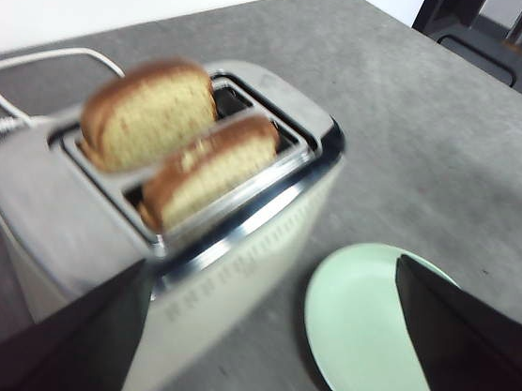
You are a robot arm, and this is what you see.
If you stood behind the camera looking the way it points, which hand would be on the side of the toaster: left or right?
left
If this photo were rotated 360 degrees, which side would the toaster be on, right or left?
left
Which half of the frame is the worse place to drop a tool that must not touch the part of the plate at pixel [360, 344], right or left?
right
